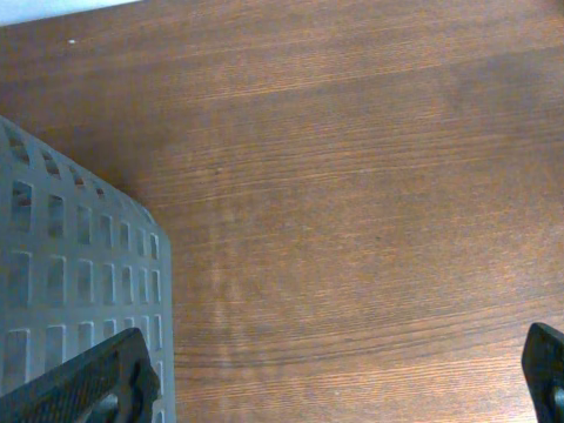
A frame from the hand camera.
**Question:** Point to a grey perforated basket.
**Answer:** <44, 259>

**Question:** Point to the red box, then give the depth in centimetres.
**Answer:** no red box in this image

